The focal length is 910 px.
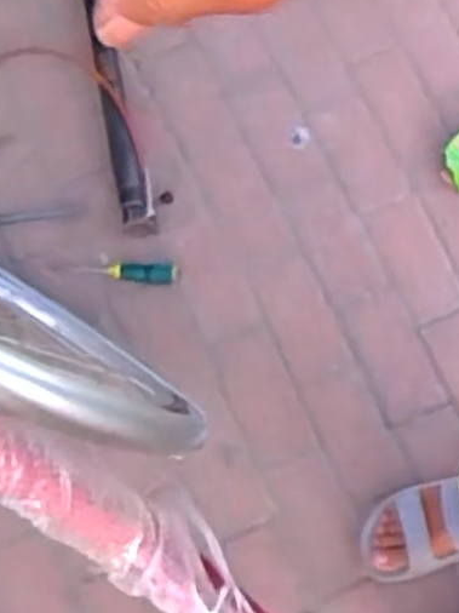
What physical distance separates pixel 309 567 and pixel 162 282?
44.8 centimetres

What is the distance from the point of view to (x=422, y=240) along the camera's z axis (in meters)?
1.359

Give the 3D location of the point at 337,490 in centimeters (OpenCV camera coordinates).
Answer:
(15.0, 25.6, 124.7)

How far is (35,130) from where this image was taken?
1.405 meters

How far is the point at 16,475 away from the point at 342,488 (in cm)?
68.1

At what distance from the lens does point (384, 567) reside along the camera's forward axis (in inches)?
46.44

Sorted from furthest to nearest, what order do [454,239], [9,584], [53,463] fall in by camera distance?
[454,239] > [9,584] > [53,463]

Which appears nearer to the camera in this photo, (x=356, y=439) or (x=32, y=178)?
(x=356, y=439)

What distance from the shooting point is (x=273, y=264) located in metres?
1.341

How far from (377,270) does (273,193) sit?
0.641 feet

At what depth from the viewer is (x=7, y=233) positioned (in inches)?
53.72

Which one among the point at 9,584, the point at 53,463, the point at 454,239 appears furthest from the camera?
the point at 454,239

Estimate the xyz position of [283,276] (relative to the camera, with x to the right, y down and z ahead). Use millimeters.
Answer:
(80, -43, 1336)

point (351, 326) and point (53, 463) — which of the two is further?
point (351, 326)

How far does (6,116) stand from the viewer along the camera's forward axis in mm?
1410

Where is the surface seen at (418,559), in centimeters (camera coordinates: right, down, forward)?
(25.1, 33.5, 117.6)

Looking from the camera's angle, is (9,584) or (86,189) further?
(86,189)

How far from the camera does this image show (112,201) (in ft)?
4.498

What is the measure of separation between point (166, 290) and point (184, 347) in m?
0.087

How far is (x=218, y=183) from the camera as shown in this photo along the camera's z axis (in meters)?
1.379

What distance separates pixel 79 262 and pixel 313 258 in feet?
1.127

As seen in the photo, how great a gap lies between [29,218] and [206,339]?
33.0 cm

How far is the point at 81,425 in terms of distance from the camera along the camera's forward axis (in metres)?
0.818
